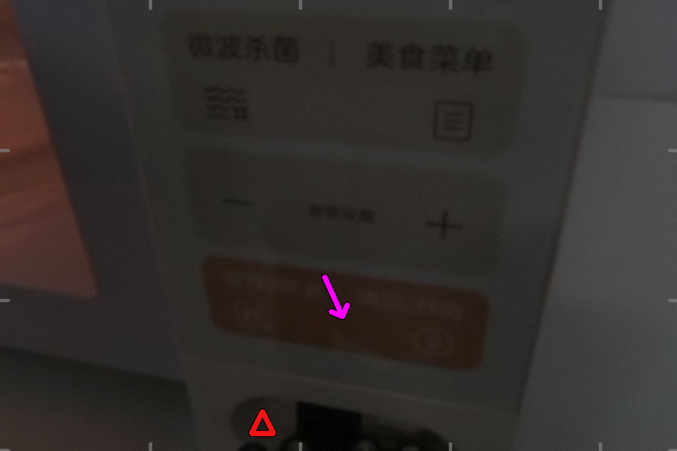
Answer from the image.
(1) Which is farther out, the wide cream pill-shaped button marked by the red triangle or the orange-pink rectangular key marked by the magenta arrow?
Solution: the wide cream pill-shaped button
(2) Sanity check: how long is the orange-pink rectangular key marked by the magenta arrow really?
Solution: 0.059 metres
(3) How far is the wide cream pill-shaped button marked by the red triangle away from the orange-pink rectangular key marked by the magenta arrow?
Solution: 0.054 metres
